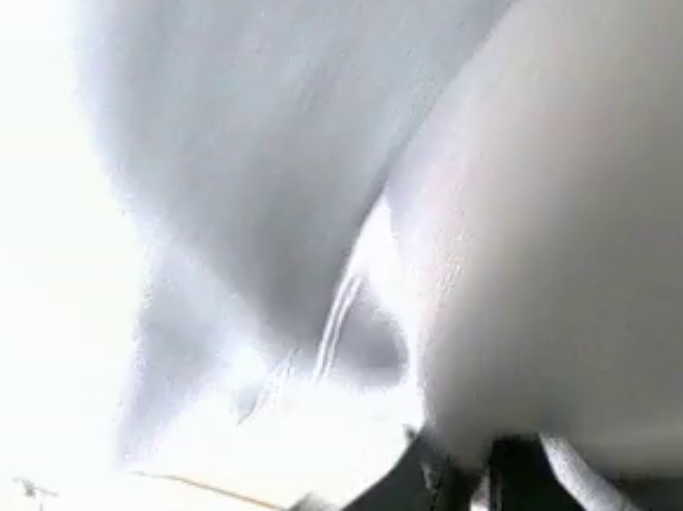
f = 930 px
Input: Find out if point column 429, row 104 is farther than 20 centimeters from the camera
Output: No.
Input: For the log: distance between point column 429, row 104 and point column 462, row 321? Give it in centimeters.
Output: The 3D distance between point column 429, row 104 and point column 462, row 321 comes to 2.7 centimeters.
Input: At what distance from the camera does point column 462, row 420 appear? Give it in centimeters.
Output: Looking through the camera, point column 462, row 420 is about 12.4 centimeters away.
Input: Say whether point column 502, row 472 is located less than 6.6 centimeters from the camera that shot this.
Output: No.
Input: Need the camera-distance difference: point column 467, row 335 minus point column 554, row 48. Give it in centimeters.
Output: The depth of point column 467, row 335 exceeds that of point column 554, row 48 by 2.3 centimeters.
